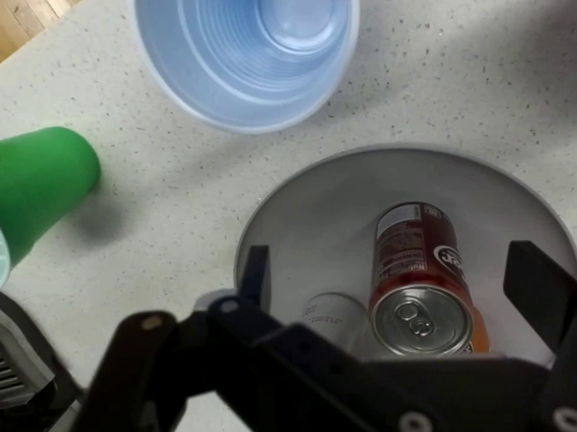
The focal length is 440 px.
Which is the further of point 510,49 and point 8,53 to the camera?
point 8,53

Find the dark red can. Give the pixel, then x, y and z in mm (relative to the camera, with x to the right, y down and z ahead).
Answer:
(419, 252), at (75, 21, 250)

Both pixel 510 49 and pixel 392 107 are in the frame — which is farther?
pixel 392 107

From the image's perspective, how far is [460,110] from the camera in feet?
0.91

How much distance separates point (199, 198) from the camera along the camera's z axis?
0.36m

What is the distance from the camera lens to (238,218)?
35.7cm

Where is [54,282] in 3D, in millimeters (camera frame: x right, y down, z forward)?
(-230, 65, 443)

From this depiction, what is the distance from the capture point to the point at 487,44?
257 mm

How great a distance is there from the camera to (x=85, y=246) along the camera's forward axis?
16.13 inches

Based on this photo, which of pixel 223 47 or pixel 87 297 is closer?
pixel 223 47

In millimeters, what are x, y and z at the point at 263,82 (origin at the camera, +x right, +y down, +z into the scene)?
(-13, -70, 230)

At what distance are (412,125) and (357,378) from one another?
0.788 ft

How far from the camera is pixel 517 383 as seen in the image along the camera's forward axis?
84mm

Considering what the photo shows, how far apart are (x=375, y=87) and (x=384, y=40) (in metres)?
0.03

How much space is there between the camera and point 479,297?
1.108 feet

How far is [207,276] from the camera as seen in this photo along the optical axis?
0.40 metres

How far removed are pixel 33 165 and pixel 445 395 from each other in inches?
11.80
